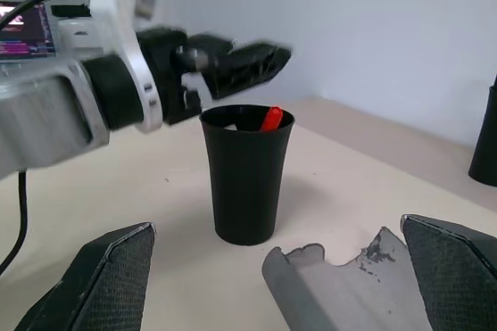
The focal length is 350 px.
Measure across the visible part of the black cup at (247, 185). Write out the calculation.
True size ≈ 12.6 cm
Edges: (247, 105), (247, 244)
Size in the image = 244 − 105 = 139 px
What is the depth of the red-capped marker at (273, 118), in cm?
25.6
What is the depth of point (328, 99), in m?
0.771
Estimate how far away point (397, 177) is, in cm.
45.7
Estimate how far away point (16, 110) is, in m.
0.184
